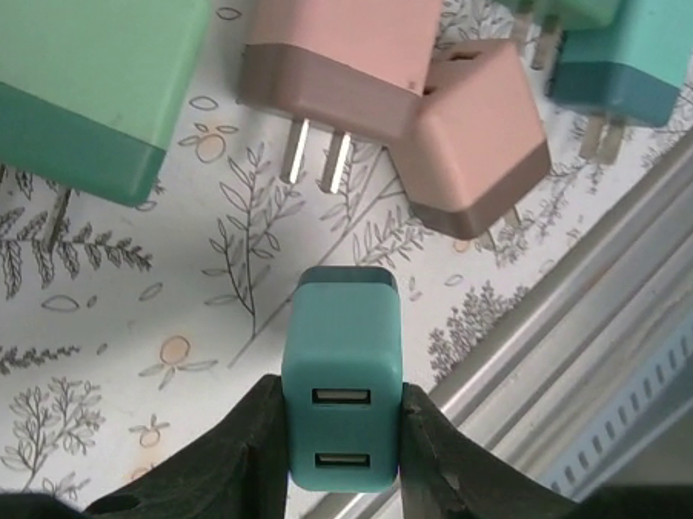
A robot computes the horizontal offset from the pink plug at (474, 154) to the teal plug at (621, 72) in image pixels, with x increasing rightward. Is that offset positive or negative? positive
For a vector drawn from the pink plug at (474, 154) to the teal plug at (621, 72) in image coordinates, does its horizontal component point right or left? right
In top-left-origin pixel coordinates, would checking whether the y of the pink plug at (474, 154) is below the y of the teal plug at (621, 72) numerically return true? no
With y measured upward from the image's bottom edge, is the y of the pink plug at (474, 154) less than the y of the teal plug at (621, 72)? yes
